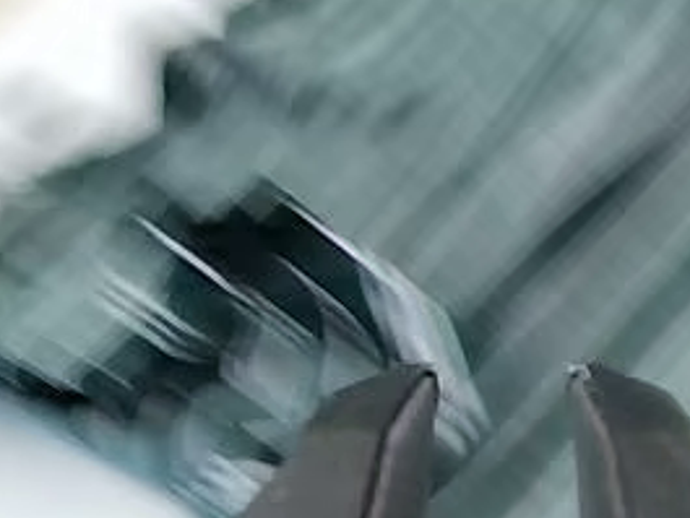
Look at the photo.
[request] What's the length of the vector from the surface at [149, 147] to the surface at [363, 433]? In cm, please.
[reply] About 22.8 centimetres, straight-line.
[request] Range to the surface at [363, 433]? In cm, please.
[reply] Roughly 7.4 centimetres from the viewpoint.
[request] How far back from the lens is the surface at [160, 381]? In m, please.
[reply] Close to 0.207 metres.
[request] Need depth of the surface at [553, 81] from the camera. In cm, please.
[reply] 23.9 centimetres.
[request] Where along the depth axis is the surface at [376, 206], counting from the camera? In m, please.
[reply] Close to 0.231 metres.
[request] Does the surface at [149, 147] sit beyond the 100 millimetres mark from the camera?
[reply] yes
